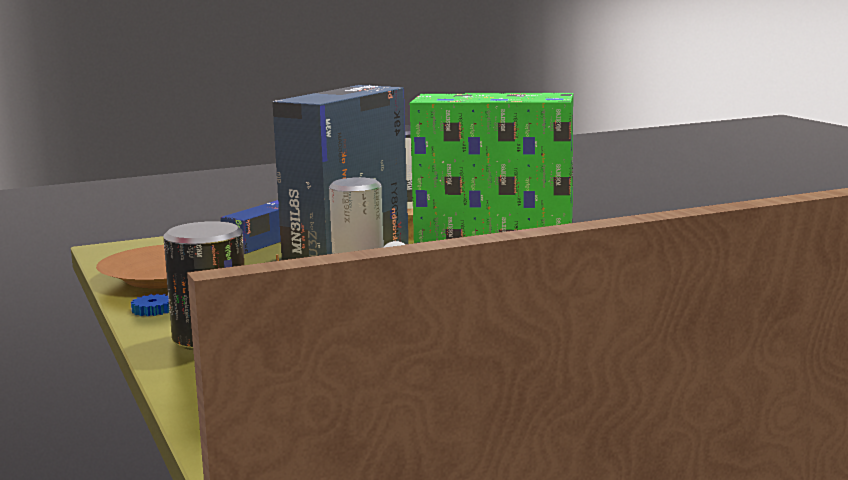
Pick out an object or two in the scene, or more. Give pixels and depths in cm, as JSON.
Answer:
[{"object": "box", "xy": [336, 151], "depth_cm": 129.7}]

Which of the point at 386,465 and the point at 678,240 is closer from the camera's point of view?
the point at 386,465

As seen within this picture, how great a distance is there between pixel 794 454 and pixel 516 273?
28.4 centimetres

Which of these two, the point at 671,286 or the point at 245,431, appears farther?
the point at 671,286

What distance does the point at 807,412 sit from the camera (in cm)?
85.8

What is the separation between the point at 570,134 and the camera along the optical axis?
114.2 cm

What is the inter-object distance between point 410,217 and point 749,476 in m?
0.714

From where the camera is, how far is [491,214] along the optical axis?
3.853 ft

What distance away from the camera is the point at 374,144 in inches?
53.35

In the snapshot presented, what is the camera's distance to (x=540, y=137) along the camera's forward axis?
1.147 meters

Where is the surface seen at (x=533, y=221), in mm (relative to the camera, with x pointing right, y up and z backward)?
(110, 19, -1169)

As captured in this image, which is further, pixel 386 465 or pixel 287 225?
pixel 287 225

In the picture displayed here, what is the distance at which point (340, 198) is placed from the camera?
1.171 m

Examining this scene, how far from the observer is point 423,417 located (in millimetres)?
734

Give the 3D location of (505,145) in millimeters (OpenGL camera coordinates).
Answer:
(81, 94, -1155)

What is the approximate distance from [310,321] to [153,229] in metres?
4.145

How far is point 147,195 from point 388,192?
13.660 ft

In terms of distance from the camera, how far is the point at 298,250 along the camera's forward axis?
4.352 feet
